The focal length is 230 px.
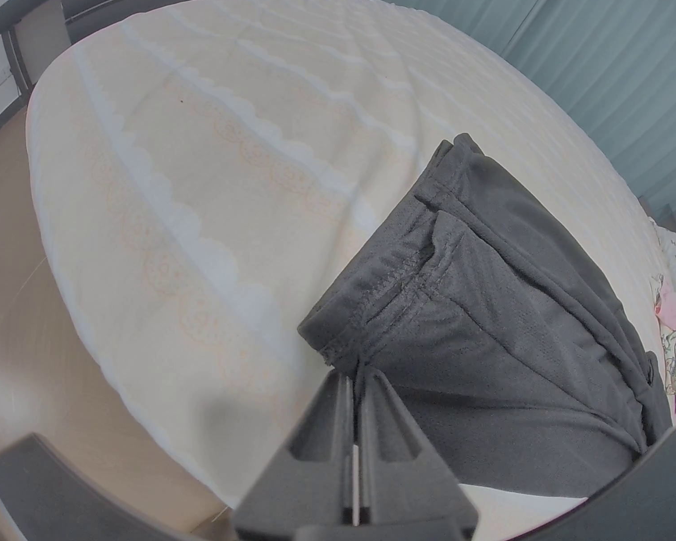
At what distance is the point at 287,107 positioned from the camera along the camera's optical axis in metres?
0.15

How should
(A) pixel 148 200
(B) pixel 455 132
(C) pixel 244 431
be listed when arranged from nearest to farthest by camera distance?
(C) pixel 244 431 → (A) pixel 148 200 → (B) pixel 455 132

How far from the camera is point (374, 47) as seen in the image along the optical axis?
0.23 meters

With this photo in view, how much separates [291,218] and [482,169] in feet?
0.49

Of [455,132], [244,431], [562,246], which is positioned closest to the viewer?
[244,431]

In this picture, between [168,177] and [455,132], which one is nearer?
[168,177]

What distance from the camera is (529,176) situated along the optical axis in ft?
0.65

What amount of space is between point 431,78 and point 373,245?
285 millimetres

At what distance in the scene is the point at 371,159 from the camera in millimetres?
143

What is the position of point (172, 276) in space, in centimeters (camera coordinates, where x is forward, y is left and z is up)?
(9.1, 7.3, -0.4)

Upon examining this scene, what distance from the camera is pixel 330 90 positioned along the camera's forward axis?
6.50 inches

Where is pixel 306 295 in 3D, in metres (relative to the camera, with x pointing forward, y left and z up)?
(0.101, 0.014, -0.011)

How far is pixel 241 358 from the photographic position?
0.09m

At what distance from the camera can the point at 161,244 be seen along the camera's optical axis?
0.309 feet

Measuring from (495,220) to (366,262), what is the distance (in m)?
0.11

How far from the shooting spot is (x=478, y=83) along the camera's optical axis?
0.939 ft

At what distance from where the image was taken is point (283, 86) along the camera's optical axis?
0.507ft

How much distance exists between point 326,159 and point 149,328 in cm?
12.9

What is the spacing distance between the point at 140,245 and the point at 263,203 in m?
0.06

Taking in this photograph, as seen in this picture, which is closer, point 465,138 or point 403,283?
point 403,283

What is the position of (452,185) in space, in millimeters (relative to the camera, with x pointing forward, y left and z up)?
(137, -76, 56)

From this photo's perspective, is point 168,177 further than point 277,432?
Yes

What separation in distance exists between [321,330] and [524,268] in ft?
0.46
